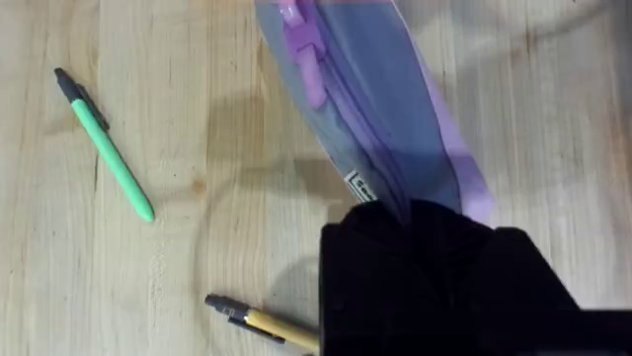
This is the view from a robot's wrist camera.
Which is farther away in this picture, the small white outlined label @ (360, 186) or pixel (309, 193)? Pixel (309, 193)
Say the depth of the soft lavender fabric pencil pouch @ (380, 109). ~18.1 centimetres
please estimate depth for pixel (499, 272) ~13.5 centimetres
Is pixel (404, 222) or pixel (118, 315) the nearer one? Pixel (404, 222)
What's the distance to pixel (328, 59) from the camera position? ~17.3 centimetres
